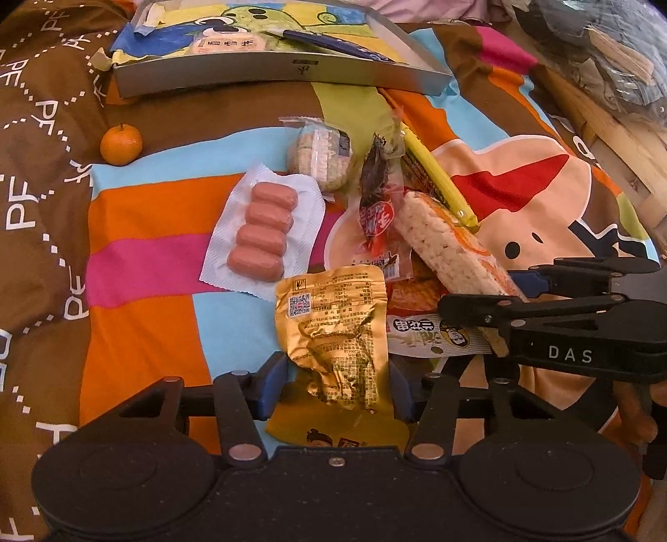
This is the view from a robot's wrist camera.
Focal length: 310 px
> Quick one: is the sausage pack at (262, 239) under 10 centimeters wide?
yes
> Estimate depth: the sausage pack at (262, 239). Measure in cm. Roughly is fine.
18 centimeters
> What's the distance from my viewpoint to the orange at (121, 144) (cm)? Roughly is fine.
17 centimeters
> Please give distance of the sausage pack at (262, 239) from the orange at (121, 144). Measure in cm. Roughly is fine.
14 centimeters
